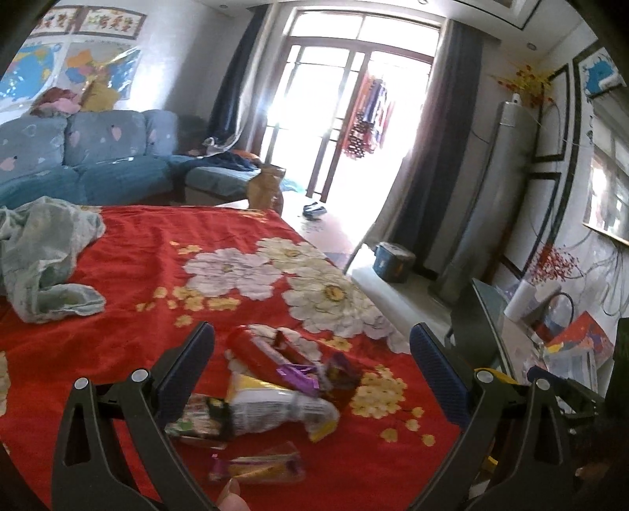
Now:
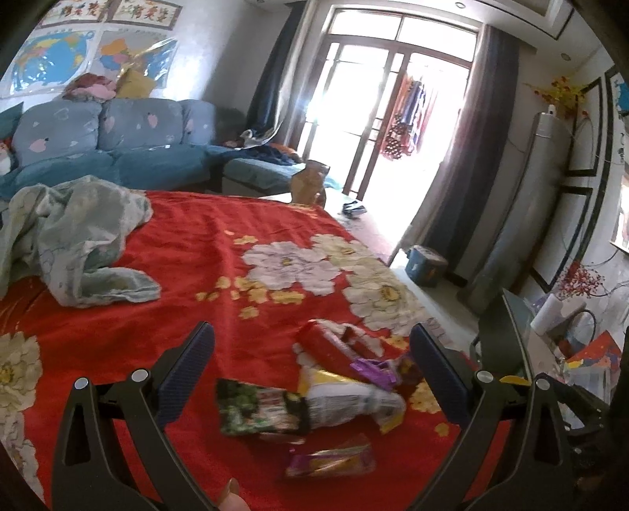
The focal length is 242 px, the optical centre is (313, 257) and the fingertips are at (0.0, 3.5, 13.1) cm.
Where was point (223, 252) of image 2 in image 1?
[164, 263]
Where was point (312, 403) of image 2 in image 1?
[235, 409]
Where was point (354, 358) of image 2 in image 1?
[280, 363]
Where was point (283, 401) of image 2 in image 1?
[206, 406]
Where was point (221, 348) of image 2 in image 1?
[152, 356]
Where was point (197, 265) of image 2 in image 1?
[139, 277]
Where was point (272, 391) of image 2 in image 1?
[196, 397]
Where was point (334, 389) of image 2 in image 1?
[256, 395]
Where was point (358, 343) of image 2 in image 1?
[289, 348]
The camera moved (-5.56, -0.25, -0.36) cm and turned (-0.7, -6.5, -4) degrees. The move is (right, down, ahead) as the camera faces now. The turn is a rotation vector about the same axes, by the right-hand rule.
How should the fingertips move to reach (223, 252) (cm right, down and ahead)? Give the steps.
Same point in image 1: (164, 263)
Lens distortion: too large to triangulate
Depth by eye ≈ 35.4 cm
Right of the camera ≈ -13.8 cm
Down from the camera ≈ -0.8 cm
Offset = (right, down, depth) - fingertips = (-13.8, -0.8, 35.4) - (0.0, 3.5, 13.1) = (-13.8, -4.3, 22.3) cm
Would the fingertips close on that exact spot? no
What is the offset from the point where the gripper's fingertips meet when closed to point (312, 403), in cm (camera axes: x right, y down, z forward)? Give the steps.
Same point in image 1: (235, 409)
Lens distortion: too large to triangulate
Depth by eye ≈ 18.4 cm
Right of the camera ≈ -0.1 cm
Down from the camera ≈ 12.7 cm
Offset = (right, down, depth) - fingertips = (-0.1, 12.7, 18.4) - (0.0, 3.5, 13.1) = (-0.1, 9.2, 5.3) cm
Would the fingertips close on that exact spot? no
